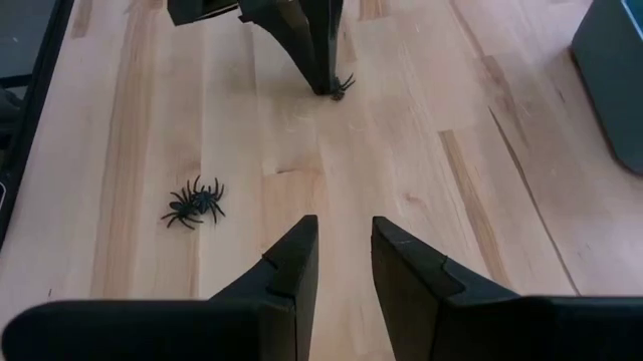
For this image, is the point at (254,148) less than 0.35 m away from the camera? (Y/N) Y
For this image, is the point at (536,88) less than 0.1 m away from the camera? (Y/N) N
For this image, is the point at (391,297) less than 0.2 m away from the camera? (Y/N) Y
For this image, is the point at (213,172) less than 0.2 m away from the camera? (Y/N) N
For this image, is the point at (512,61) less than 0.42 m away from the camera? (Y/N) Y
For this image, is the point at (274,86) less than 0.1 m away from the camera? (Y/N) N
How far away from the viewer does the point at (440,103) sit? It's about 0.250 m away.
